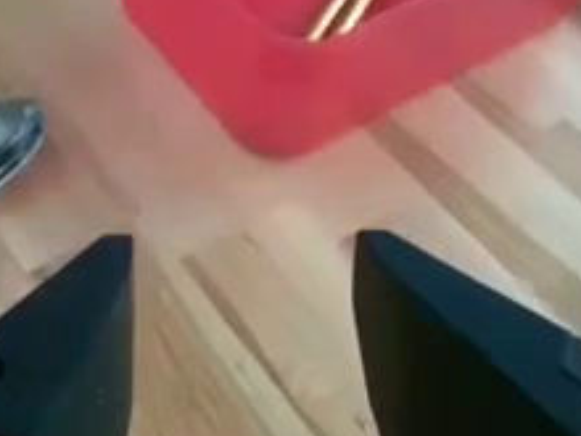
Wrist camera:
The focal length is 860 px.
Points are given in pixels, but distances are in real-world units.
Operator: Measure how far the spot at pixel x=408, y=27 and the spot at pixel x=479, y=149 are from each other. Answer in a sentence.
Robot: It comes to 68 mm.
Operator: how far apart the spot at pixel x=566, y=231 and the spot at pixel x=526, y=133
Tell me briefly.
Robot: Estimated: 44 mm.
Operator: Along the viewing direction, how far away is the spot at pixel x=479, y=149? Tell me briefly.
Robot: Maybe 331 mm.
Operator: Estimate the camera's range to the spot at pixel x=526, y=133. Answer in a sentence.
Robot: I'd estimate 339 mm.
